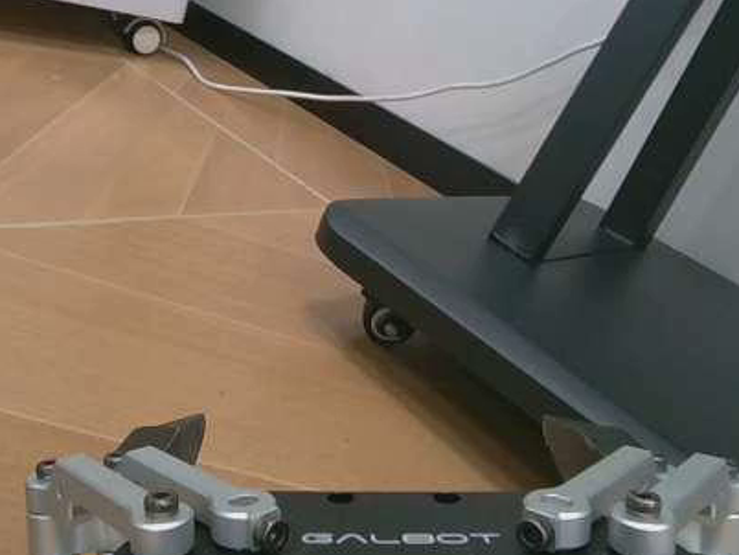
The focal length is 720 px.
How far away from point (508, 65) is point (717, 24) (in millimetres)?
286

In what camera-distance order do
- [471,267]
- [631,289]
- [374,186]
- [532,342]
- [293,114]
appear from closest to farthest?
[532,342], [471,267], [631,289], [374,186], [293,114]

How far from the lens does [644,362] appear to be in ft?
1.45

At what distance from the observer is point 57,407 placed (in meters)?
0.35

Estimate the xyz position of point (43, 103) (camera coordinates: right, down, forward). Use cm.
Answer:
(-32.4, -17.3, 69.7)

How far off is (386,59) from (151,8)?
32.4 cm

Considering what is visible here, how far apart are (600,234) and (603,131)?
19.6 centimetres

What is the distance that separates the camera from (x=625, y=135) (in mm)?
788

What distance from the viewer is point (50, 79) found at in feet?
2.51

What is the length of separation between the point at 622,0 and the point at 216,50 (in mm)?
657

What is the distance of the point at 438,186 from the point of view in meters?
0.94

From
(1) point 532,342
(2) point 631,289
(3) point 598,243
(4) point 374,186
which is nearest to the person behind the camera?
(1) point 532,342

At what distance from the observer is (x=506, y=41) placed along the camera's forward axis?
0.86 m

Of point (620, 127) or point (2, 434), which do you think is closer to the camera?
point (2, 434)

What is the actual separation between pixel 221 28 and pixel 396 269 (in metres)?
0.86

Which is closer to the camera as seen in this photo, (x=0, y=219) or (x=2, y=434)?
(x=2, y=434)

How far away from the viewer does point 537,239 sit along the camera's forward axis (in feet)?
1.70

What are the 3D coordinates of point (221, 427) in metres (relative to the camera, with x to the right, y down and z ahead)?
(-0.079, 0.080, 0.382)

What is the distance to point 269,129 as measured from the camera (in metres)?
0.91

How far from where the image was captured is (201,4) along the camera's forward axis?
1189mm

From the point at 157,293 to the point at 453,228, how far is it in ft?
0.70

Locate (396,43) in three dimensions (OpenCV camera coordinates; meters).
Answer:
(0.035, -0.314, 0.961)
